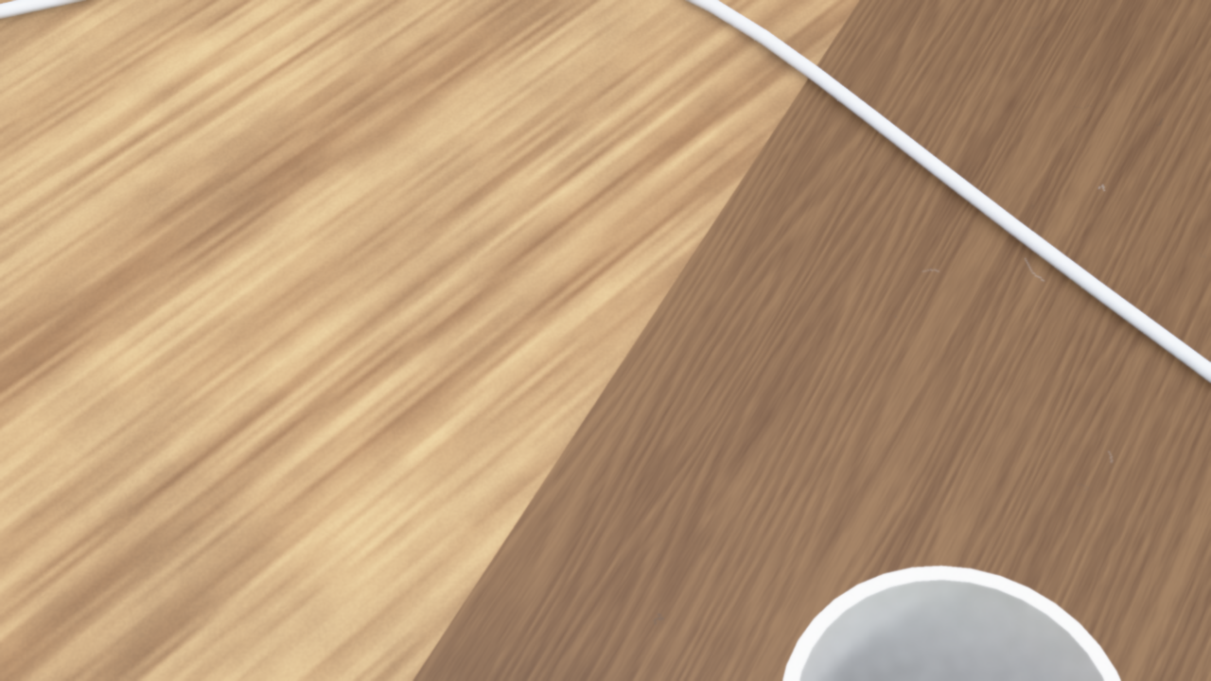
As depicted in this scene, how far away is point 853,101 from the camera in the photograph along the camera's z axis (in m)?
0.597

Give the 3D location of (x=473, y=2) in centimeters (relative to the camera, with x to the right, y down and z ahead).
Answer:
(-4.4, -11.2, 62.6)

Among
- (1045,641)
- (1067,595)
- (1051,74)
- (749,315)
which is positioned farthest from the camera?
(1051,74)

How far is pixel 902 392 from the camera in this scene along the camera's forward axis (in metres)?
0.539

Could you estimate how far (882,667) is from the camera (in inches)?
16.55

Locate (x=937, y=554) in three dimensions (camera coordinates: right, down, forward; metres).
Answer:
(0.089, 0.058, 0.509)

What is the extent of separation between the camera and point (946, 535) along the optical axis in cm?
51.3

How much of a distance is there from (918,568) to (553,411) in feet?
0.547

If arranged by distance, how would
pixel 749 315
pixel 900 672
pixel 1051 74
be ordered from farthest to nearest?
1. pixel 1051 74
2. pixel 749 315
3. pixel 900 672

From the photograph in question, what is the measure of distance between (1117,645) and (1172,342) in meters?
0.098

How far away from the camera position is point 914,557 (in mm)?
509

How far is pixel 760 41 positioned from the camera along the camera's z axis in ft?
2.015

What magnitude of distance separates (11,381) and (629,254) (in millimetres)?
182

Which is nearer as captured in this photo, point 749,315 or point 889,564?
point 889,564

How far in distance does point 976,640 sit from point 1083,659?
30mm

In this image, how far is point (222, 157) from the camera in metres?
0.586

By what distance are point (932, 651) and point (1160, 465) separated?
143mm

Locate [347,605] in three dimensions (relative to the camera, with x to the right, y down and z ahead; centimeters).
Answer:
(-6.8, 7.0, 49.8)

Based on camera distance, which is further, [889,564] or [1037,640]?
[889,564]

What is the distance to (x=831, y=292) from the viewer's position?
0.559 m

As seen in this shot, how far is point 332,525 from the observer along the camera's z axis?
51.2cm

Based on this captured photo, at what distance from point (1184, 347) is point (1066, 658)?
18.3cm
